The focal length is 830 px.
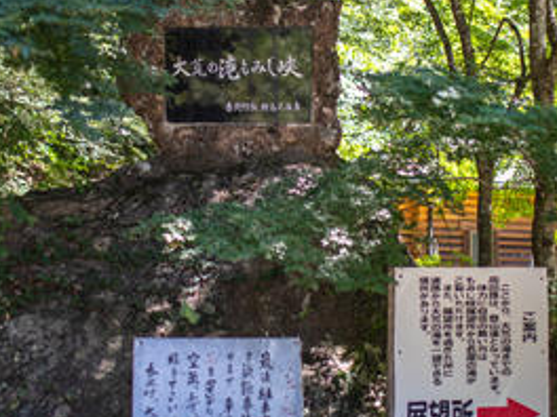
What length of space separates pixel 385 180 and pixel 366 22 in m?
3.81

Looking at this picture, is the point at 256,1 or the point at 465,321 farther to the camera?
the point at 256,1

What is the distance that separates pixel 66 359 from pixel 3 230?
41.5 inches

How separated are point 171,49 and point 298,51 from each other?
0.91m

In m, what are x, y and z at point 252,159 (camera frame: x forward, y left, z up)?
(6.18, 0.20, 0.37)

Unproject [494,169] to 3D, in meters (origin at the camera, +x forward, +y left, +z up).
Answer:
(5.47, -1.42, 0.26)

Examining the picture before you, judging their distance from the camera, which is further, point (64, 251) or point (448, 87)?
point (64, 251)

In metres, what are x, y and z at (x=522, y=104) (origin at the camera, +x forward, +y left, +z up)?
(4.87, -1.43, 0.62)

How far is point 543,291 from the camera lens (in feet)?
16.9

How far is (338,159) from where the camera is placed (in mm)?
6063

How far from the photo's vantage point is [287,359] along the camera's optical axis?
15.5 ft

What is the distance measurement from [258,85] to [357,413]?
2.36 meters

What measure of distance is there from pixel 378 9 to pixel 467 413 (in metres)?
4.67

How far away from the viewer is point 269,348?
468 centimetres

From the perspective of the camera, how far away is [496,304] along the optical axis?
504 centimetres

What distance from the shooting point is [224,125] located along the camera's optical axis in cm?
606

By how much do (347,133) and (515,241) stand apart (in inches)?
306

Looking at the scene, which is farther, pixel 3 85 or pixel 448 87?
pixel 3 85

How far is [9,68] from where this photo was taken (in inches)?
232

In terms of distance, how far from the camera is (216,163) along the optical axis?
6.17 m

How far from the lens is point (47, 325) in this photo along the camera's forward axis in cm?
511
